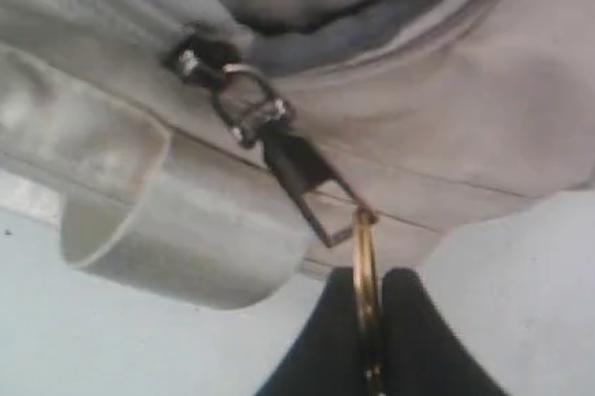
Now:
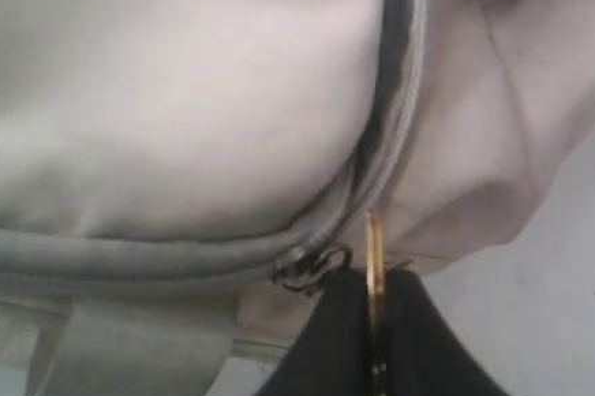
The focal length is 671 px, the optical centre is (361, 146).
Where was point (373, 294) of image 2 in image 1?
on the gripper
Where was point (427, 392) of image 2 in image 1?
on the gripper
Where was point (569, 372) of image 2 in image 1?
out of view
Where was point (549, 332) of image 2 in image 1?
out of view
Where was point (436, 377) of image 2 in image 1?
on the gripper
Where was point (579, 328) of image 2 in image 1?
out of view
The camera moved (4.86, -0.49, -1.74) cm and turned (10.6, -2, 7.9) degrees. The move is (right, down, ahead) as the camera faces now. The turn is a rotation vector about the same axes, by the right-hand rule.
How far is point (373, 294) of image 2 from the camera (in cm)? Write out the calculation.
In image 1: it moves with the camera, so can't triangulate
Depth ≈ 10.6 cm
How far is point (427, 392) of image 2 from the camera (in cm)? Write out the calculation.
In image 1: it moves with the camera, so can't triangulate
Depth ≈ 7.9 cm
